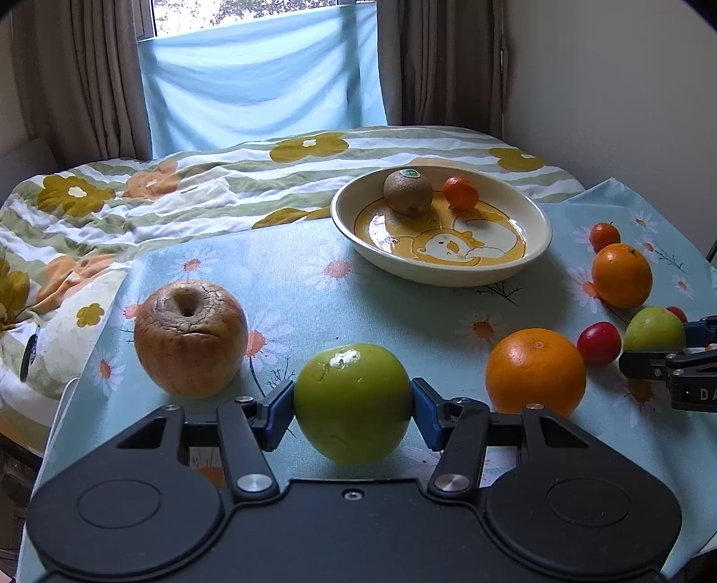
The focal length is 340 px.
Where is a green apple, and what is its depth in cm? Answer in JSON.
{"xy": [353, 404], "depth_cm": 11.9}
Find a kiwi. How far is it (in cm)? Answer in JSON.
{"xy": [408, 192], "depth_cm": 30.0}
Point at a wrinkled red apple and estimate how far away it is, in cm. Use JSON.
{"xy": [191, 339], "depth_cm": 15.8}
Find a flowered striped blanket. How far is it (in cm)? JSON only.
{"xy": [179, 197], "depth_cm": 85.6}
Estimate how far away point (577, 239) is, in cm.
30.0
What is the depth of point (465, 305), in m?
0.24
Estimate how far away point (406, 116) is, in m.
1.36
